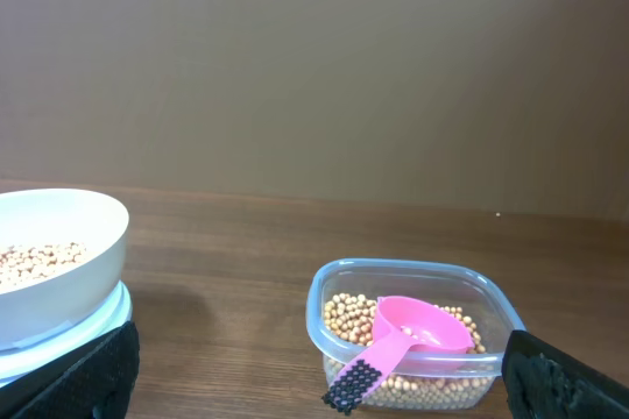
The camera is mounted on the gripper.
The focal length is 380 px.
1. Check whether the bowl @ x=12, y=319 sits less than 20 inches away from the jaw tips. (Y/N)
Y
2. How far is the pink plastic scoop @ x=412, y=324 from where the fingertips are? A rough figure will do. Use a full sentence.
Distance from the claw tips to the pink plastic scoop @ x=412, y=324 is estimated at 10 inches.
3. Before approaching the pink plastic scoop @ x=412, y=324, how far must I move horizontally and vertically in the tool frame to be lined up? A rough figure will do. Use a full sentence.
It's 3 inches right and 6 inches down in the gripper's frame.
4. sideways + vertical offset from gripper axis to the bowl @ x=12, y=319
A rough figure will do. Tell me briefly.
Move 8 inches left and 4 inches down.
